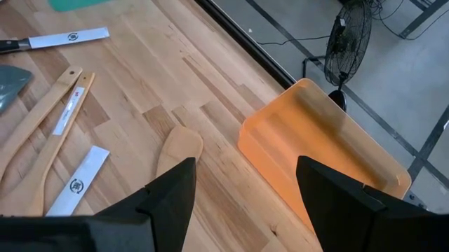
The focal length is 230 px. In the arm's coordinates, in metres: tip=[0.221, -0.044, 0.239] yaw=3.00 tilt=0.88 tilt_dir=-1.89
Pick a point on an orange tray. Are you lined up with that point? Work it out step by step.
Orange tray: pixel (302, 126)
Spot straight below the gripper: (200, 221)
Offset right in the image ~ 0.190 m
Offset up in the image ~ 0.181 m
Image right, in the arm's axes = (cos(yaw), sin(yaw)) = (cos(3.00), sin(3.00)) = (-0.990, 0.141)
Image up, in the arm's axes = (-sin(yaw), cos(yaw)) = (-0.141, -0.990)
Move = offset right * image right + offset up * image up = 0.190 * (-0.990, 0.141) + 0.181 * (-0.141, -0.990) = (-0.214, -0.152) m
Target = tip + move = (0.221, -0.044) + (-0.214, -0.152) = (0.007, -0.196) m
Length of the move = sqrt((-0.214)**2 + (-0.152)**2) = 0.262 m
Lined up (within 0.02 m)? 0.262 >= 0.02, so no
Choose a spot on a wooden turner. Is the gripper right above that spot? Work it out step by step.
Wooden turner: pixel (22, 202)
Spot straight below the gripper: (200, 221)
Offset right in the image ~ -0.228 m
Offset up in the image ~ 0.015 m
Image right, in the arm's axes = (cos(yaw), sin(yaw)) = (cos(3.00), sin(3.00)) = (-0.990, 0.141)
Image up, in the arm's axes = (-sin(yaw), cos(yaw)) = (-0.141, -0.990)
Move = offset right * image right + offset up * image up = -0.228 * (-0.990, 0.141) + 0.015 * (-0.141, -0.990) = (0.224, -0.047) m
Target = tip + move = (0.221, -0.044) + (0.224, -0.047) = (0.445, -0.091) m
Length of the move = sqrt(0.224**2 + (-0.047)**2) = 0.229 m
Lined up (within 0.02 m)? 0.229 >= 0.02, so no
